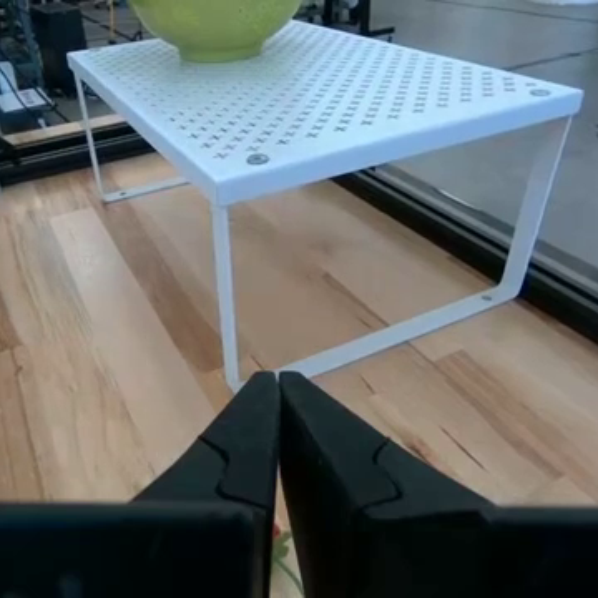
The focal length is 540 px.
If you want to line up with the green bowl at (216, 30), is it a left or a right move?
Left
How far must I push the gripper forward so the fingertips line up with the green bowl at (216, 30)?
12.5 in
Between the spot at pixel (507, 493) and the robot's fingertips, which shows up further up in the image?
The robot's fingertips
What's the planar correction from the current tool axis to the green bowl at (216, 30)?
Left 0.8 in / up 3.9 in
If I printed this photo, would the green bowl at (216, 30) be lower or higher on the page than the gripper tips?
Higher
